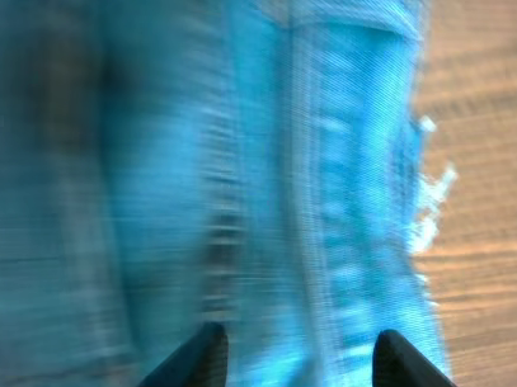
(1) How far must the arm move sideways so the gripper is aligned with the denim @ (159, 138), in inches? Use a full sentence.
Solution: The left/right displacement of the denim @ (159, 138) relative to the tool tip is 2.6 in left.
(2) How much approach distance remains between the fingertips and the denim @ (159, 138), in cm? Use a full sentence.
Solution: Projected onto the approach axis, the distance from the fingertips to the denim @ (159, 138) comes to 11.2 cm.
